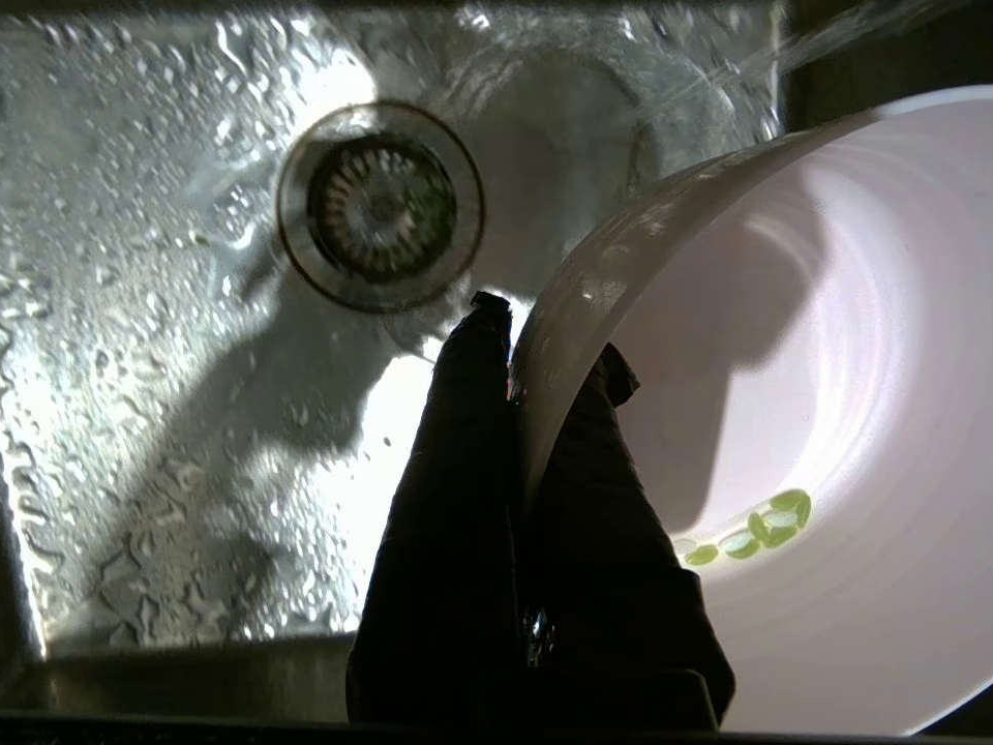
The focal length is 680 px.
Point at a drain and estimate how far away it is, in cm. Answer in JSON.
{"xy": [378, 187], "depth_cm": 40.5}
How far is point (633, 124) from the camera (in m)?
0.404
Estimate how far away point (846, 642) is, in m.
0.168
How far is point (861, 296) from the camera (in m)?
0.168
